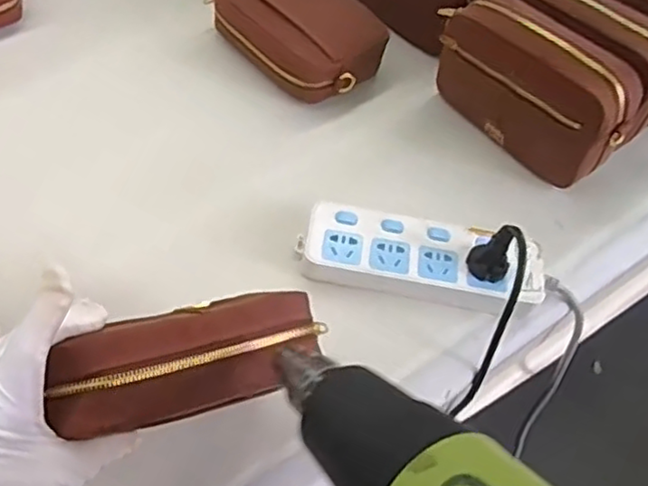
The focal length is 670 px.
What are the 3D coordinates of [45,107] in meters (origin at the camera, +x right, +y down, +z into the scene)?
(-0.300, -0.147, 0.689)

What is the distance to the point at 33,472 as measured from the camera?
0.33m

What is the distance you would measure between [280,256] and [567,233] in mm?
273

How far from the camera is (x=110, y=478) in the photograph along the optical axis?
469 millimetres

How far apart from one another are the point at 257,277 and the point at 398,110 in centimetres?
26.5

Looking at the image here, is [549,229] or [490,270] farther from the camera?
[549,229]

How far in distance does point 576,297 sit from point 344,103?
0.997 feet

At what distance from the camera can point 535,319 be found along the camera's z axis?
0.60 meters

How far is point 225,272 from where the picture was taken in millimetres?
589

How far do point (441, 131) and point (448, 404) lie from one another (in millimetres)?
298

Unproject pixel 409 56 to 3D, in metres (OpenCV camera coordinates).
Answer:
(0.095, -0.213, 0.788)

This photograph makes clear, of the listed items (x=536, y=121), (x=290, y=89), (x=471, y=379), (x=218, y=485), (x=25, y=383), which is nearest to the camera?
(x=25, y=383)

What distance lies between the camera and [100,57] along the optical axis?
73.1cm

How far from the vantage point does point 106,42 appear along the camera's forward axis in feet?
2.46

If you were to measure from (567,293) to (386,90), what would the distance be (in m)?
0.29

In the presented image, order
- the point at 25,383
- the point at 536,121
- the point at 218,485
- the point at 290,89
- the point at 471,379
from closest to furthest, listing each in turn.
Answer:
the point at 25,383 → the point at 218,485 → the point at 471,379 → the point at 536,121 → the point at 290,89

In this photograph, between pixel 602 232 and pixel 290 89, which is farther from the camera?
pixel 290 89

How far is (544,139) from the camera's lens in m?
0.65

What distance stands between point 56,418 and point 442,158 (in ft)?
1.58

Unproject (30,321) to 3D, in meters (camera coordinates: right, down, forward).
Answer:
(-0.151, 0.041, 0.326)

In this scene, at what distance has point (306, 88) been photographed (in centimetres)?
71.0

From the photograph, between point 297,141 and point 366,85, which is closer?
point 297,141

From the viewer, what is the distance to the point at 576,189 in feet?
2.28
